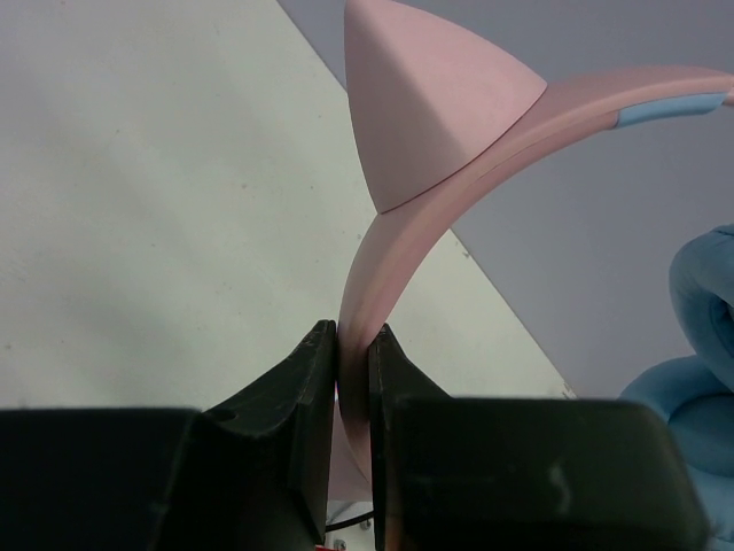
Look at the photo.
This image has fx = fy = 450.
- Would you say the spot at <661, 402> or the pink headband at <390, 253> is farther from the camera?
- The spot at <661, 402> is deeper.
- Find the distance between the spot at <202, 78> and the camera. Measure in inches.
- Somewhere near 20.9 in.
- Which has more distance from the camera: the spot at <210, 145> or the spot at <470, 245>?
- The spot at <470, 245> is the farther one.
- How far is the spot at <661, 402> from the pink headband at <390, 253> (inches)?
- Straight line: 5.6 in.
